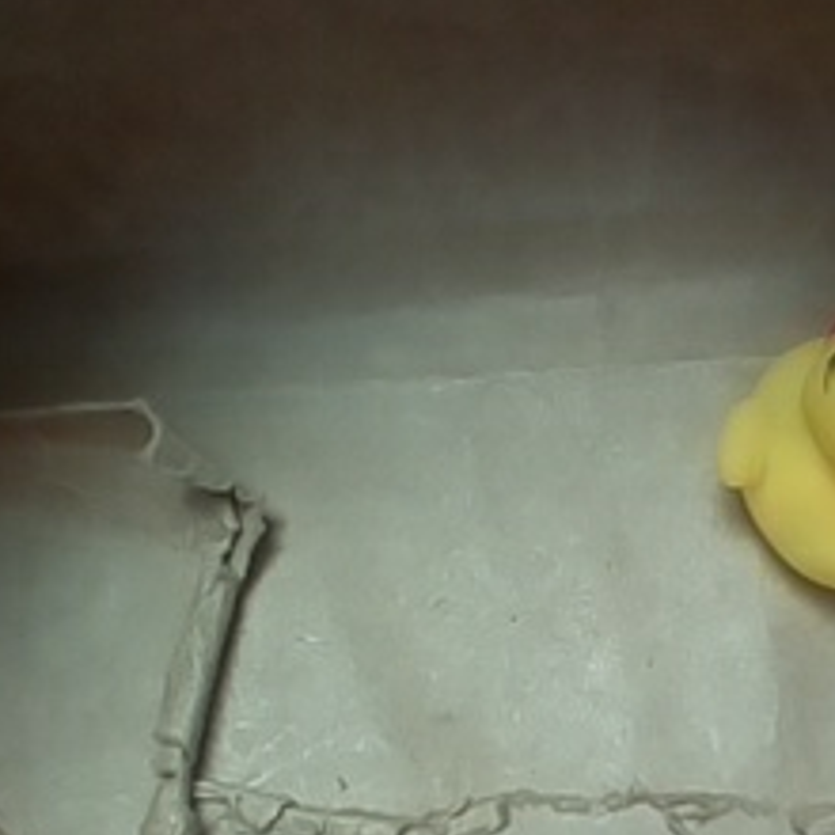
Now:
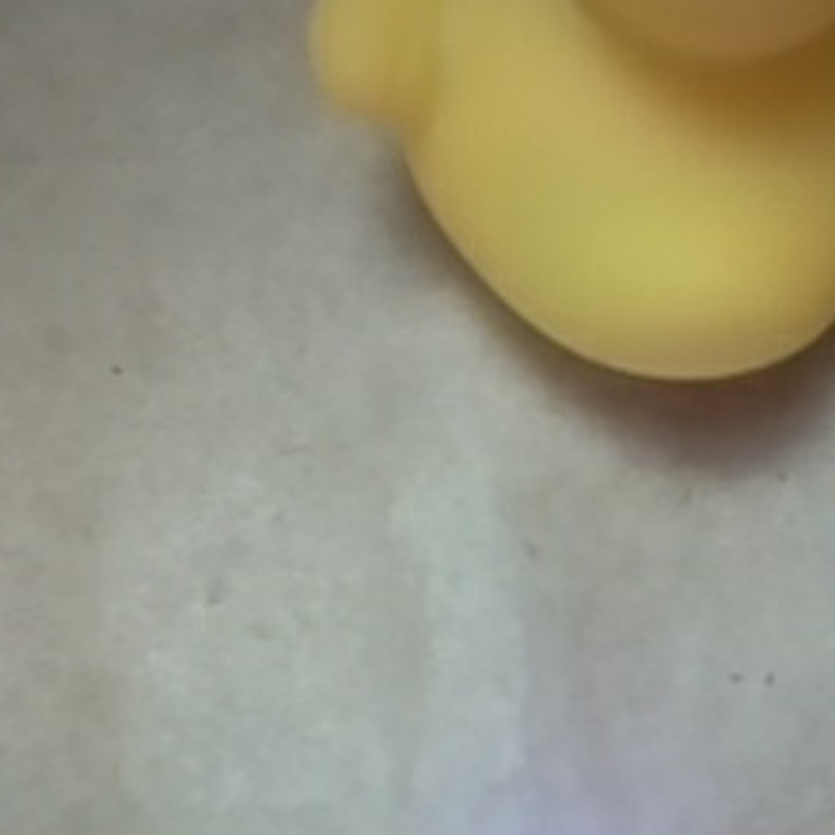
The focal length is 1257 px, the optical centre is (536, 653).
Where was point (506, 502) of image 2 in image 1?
[770, 633]
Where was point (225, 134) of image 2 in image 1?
[652, 462]
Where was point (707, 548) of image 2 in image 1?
out of view
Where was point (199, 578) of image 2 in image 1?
[643, 656]
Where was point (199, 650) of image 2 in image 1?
[643, 686]
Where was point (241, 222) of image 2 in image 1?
[659, 503]
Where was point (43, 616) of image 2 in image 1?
[578, 668]
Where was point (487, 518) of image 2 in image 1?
[762, 639]
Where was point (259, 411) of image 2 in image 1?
[668, 587]
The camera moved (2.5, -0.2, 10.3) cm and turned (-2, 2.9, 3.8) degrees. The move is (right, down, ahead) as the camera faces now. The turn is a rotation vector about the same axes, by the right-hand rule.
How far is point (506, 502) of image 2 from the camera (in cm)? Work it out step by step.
In image 1: (770, 633)
Lens distortion: small
With the camera's turn undone = (770, 633) rotated by (2, -2.9, -3.8) degrees = (702, 576)
Disparity in x = 702 - 506 = 196 px
Pixels from centre = 702 - 536 = 166 px
Depth = (focal length · move right - pixels from centre · move ahead) / disparity = (1257 · 2.5 - 166 · 10.3) / 196 = (3142.5 - 1709.8) / 196 = 1432.7 / 196 = 7.3 cm
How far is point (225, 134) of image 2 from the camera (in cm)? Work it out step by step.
In image 1: (652, 462)
Lens distortion: too large to triangulate
Depth by eye ≈ 7.8 cm
